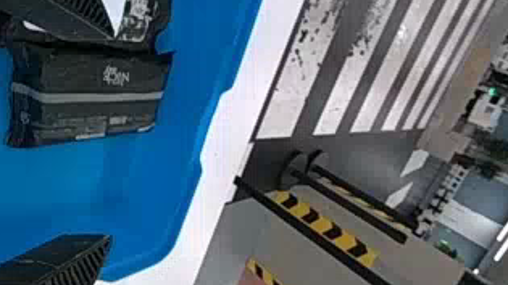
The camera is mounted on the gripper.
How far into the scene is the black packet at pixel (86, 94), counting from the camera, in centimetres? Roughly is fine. 26
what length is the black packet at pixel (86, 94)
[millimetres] 117
